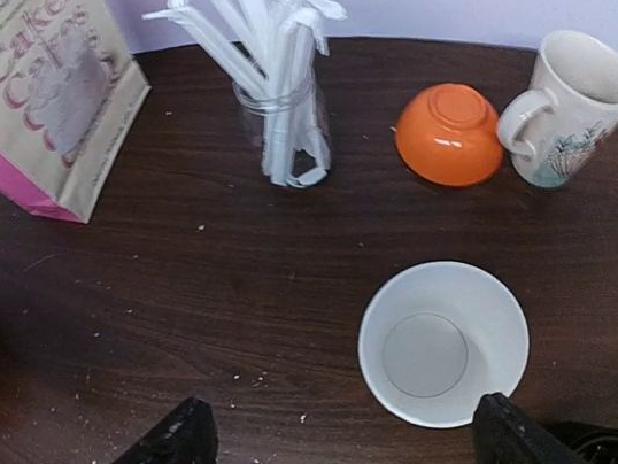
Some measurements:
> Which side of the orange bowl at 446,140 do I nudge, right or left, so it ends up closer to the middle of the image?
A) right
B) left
A) right
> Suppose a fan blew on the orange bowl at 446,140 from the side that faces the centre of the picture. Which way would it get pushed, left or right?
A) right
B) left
A) right
